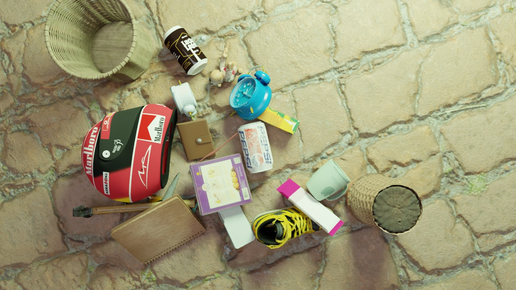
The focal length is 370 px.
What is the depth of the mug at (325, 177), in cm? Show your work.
Edges: (313, 197), (343, 171)
True span ≈ 11.1 cm
Span in the image = √((343 - 313)² + (197 - 171)²) = 40 px
Distance = focal length × true span / span in the image = 370 × 11.1 / 40 = 102.7 cm
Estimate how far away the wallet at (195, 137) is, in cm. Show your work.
Edges: (190, 120), (201, 158)
True span ≈ 11.1 cm
Span in the image = √((201 - 190)² + (158 - 120)²) = 40 px
Distance = focal length × true span / span in the image = 370 × 11.1 / 40 = 102.7 cm
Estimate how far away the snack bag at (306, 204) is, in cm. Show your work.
Edges: (283, 183), (338, 230)
True span ≈ 19.9 cm
Span in the image = √((338 - 283)² + (230 - 183)²) = 72 px
Distance = focal length × true span / span in the image = 370 × 19.9 / 72 = 102.3 cm
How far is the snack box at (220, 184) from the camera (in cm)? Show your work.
Edges: (194, 189), (246, 178)
True span ≈ 14.8 cm
Span in the image = √((246 - 194)² + (189 - 178)²) = 53 px
Distance = focal length × true span / span in the image = 370 × 14.8 / 53 = 103.3 cm
